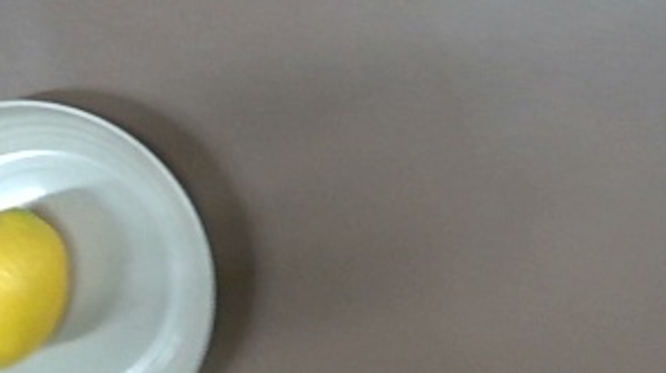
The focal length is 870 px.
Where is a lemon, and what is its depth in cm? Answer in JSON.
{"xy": [3, 277], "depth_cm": 43.4}
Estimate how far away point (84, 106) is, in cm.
48.3
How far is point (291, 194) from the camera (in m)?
0.476
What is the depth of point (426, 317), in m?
0.475
